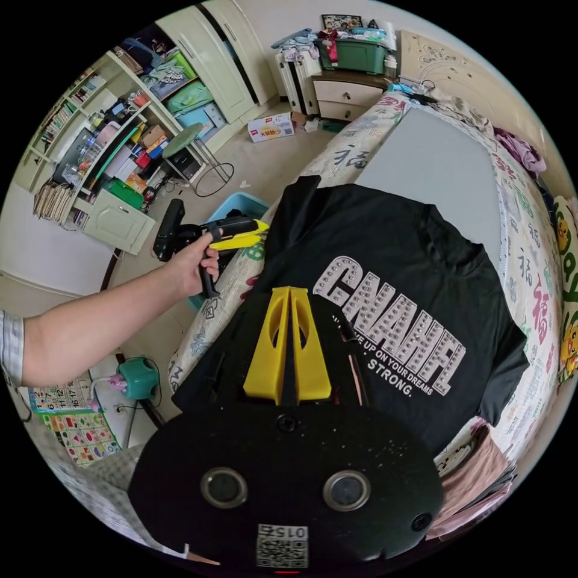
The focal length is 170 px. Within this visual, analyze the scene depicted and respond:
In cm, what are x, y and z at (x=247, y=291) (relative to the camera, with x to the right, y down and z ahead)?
(-8.7, -0.4, 34.3)

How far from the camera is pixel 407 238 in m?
0.273

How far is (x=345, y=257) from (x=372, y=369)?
202 mm

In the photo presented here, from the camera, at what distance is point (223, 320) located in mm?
344

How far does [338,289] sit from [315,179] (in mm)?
263

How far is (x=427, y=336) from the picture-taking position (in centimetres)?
23.4

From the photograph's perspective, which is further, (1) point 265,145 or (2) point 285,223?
(1) point 265,145

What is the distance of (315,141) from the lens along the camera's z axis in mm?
955

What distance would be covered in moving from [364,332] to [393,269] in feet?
0.408

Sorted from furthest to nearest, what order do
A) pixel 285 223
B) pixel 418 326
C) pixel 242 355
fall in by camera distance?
pixel 285 223
pixel 418 326
pixel 242 355

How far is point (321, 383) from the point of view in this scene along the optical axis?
0.061 meters

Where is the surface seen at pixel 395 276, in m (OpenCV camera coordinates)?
(0.188, -0.030, 0.267)

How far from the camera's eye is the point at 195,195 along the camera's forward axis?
113.7 centimetres

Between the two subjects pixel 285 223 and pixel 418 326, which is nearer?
pixel 418 326

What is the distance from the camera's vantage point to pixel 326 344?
0.076 metres

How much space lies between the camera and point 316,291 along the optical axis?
11.49 inches

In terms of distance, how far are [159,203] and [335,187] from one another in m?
1.871

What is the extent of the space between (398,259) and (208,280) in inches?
13.93

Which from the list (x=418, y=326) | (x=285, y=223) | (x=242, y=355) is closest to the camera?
(x=242, y=355)

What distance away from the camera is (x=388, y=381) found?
237mm

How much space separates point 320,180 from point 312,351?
1.300 ft

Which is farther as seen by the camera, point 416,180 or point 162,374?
point 162,374

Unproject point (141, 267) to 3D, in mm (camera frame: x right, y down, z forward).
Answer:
(-1333, -231, 1166)
